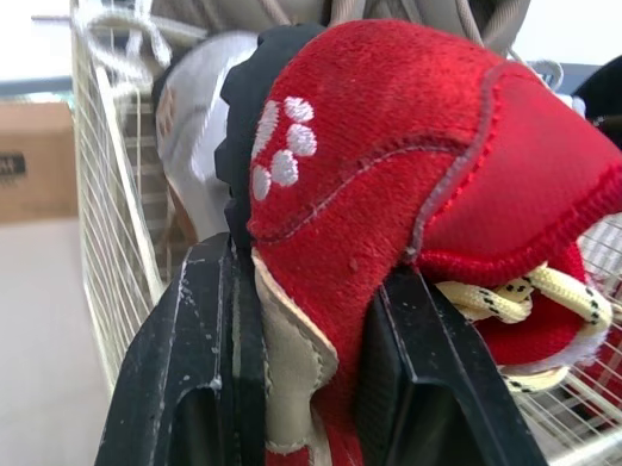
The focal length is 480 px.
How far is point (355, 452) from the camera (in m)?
0.075
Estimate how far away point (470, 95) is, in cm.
6.2
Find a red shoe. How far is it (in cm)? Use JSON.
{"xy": [414, 148], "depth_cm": 6.1}
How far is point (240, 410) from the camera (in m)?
0.060
